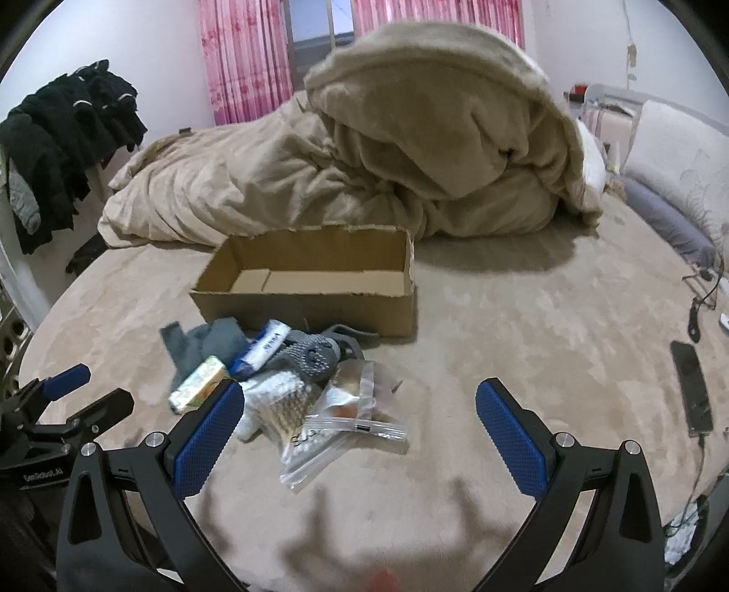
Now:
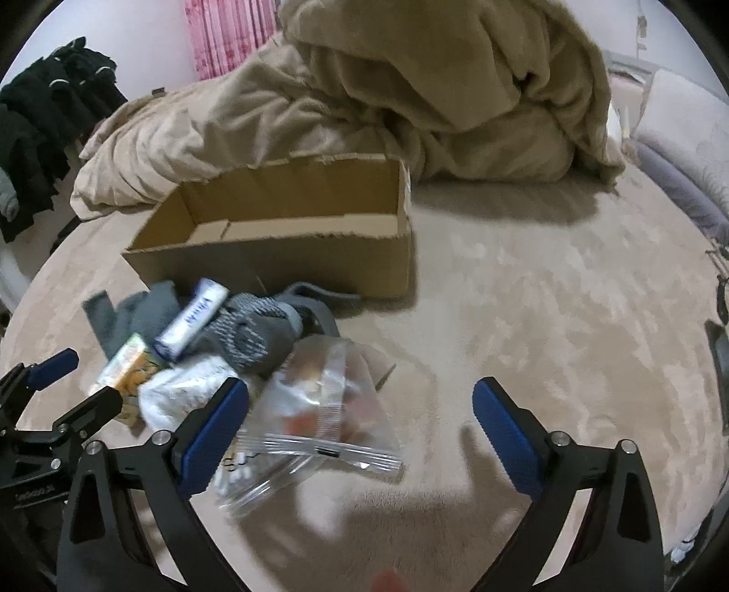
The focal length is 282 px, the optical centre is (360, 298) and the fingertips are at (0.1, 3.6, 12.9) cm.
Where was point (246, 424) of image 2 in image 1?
[310, 413]
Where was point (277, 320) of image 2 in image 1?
[328, 349]
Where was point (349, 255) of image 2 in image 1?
[372, 307]
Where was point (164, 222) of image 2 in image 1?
[217, 267]
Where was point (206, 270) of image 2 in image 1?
[265, 312]
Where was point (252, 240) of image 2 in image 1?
[306, 294]
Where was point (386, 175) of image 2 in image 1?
[396, 241]
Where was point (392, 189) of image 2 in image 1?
[400, 252]
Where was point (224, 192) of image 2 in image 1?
[267, 246]
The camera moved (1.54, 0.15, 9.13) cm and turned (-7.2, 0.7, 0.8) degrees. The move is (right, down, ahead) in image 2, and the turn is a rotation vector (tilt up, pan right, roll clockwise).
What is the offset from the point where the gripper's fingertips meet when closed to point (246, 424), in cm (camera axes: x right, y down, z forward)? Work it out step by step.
Same point in image 1: (310, 413)
Lens distortion: too large to triangulate
Estimated depth ≈ 12.2 cm
Right of the camera ≈ -5.7 cm
Down from the camera ≈ 6.3 cm
From the fingertips = (right, down, depth) − fingertips = (-5.7, 6.3, 12.2) − (0.1, 3.6, 12.9) = (-5.8, 2.7, -0.7) cm
Between the fingers? no
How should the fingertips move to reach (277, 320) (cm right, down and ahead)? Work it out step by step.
Same point in image 1: (328, 349)
Lens distortion: small
With the camera's turn undone = (328, 349) rotated by (7.2, -0.7, -0.8) degrees = (325, 314)
Parallax in x = 325 − 277 = 48 px
Pixels from centre = 325 − 360 = -35 px
Depth = (focal length × move right − pixels from centre × move ahead) ÷ parallax = (282 × 1.54 − (-35) × 9.13) ÷ 48 = (434.28 − (-319.55)) ÷ 48 = 753.83 ÷ 48 = 15.7 cm
Right of the camera ≈ -4.8 cm
Down from the camera ≈ 1.3 cm
From the fingertips = (right, down, depth) − fingertips = (-4.8, 1.3, 15.7) − (0.1, 3.6, 12.9) = (-4.9, -2.3, 2.8) cm
Between the fingers? no
